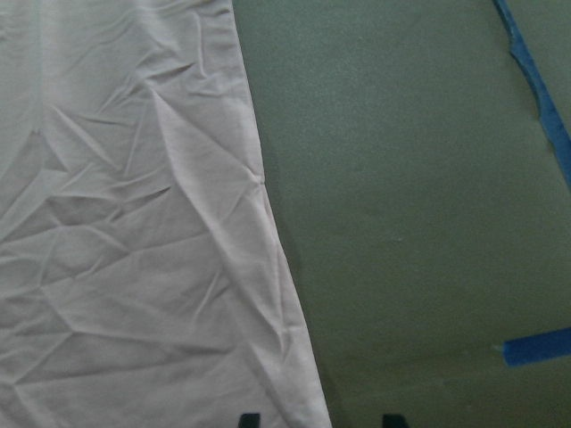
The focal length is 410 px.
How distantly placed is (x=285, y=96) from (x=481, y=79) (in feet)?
0.33

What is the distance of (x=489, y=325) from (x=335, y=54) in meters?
0.15

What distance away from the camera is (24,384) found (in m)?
0.18

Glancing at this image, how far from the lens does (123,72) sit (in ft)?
0.74

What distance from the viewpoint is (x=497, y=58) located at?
214 millimetres

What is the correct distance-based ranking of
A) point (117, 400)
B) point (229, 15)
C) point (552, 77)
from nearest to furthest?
point (117, 400) → point (552, 77) → point (229, 15)

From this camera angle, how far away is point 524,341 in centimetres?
17.0

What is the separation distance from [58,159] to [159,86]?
0.210 ft

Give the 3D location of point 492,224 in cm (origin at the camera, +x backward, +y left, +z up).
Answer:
(-18.7, -9.3, -0.5)

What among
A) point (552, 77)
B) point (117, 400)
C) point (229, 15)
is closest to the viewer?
point (117, 400)

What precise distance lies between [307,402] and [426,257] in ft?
0.26

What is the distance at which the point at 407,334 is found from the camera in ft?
0.57

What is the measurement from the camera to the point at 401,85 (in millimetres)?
213

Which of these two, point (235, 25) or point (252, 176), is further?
point (235, 25)

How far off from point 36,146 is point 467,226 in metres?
0.22

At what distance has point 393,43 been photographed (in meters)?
0.22

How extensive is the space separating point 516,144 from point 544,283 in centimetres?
6.7

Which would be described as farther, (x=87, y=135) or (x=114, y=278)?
(x=87, y=135)

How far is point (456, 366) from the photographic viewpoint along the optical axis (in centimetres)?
16.9

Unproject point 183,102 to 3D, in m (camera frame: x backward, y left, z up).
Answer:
(-0.218, 0.054, 0.058)

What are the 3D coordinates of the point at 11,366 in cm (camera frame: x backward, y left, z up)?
(-17.9, 12.0, -6.7)

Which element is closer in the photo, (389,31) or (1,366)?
(1,366)

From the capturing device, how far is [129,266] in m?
0.19
